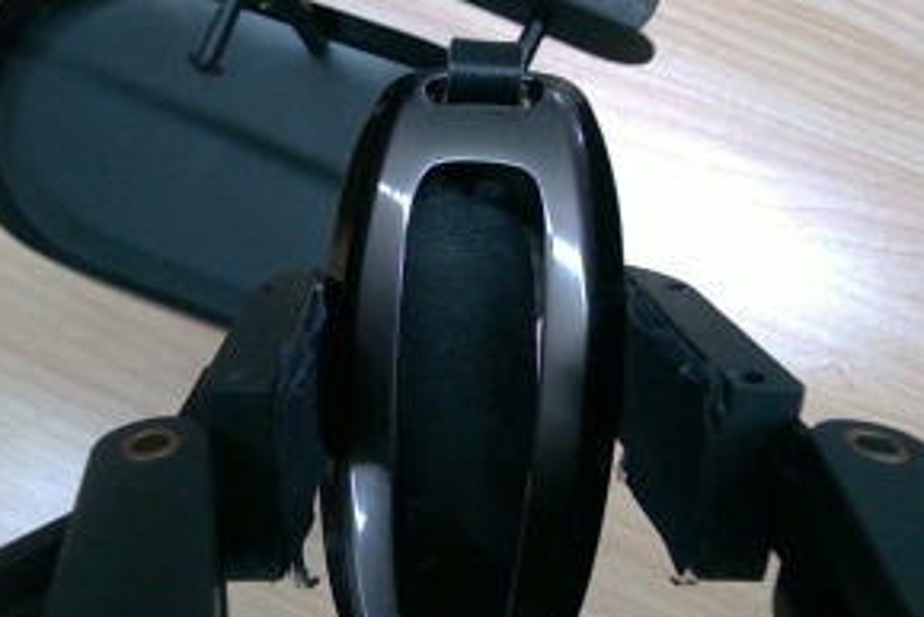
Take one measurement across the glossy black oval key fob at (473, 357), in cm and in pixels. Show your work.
Real size: about 3.8 cm
Opposite edges: (332, 353), (617, 362)
Apparent size = sqrt((617 - 332)^2 + (362 - 353)^2) = 285 px
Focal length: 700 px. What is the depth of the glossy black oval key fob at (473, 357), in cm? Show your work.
Depth = focal length * real size / apparent size = 700 * 3.8 / 285 = 9.3 cm
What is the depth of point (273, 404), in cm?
7.3
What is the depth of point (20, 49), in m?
0.349
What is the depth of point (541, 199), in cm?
9.1
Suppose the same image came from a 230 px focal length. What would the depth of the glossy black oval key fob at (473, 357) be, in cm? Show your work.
Depth = focal length * real size / apparent size = 230 * 3.8 / 285 = 3.1 cm
